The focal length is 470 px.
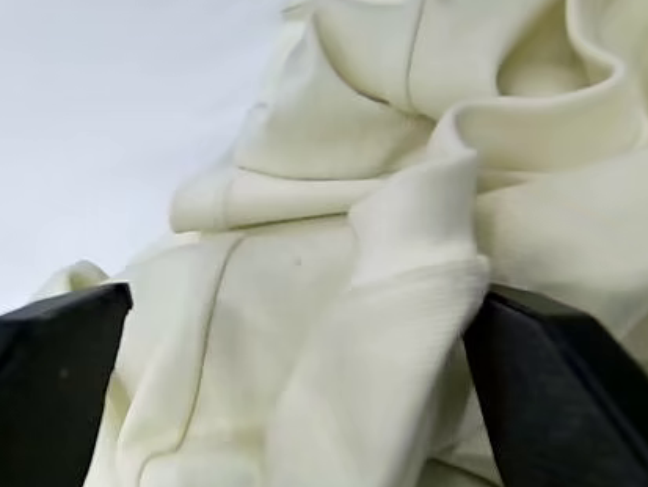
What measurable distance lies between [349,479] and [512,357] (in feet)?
0.11

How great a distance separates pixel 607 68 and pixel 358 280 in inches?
3.48

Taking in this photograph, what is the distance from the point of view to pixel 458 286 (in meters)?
0.07

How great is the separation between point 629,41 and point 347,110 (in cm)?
7.5

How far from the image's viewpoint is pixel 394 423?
0.08m

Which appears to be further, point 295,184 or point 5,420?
point 295,184

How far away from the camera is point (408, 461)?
0.08 metres

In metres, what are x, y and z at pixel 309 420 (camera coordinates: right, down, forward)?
(-0.003, 0.033, 0.085)

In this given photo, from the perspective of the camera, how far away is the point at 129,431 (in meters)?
0.11

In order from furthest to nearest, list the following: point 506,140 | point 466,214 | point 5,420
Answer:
1. point 506,140
2. point 466,214
3. point 5,420

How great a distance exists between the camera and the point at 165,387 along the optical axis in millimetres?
113

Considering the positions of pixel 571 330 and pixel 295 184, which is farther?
pixel 295 184

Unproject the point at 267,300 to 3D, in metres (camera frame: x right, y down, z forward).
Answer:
(-0.015, 0.015, 0.121)

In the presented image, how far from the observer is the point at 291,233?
14.0 centimetres

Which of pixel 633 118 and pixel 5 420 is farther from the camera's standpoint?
pixel 633 118

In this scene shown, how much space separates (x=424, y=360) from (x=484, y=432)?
2.7 centimetres

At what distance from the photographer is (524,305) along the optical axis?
7.1 centimetres

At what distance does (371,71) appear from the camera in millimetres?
143

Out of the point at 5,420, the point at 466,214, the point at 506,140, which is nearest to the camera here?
the point at 5,420

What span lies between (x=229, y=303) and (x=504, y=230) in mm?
69

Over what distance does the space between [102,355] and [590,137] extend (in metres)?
0.12

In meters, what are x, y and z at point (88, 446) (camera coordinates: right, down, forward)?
(-0.040, 0.034, 0.078)

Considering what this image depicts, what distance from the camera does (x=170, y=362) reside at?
0.12 metres
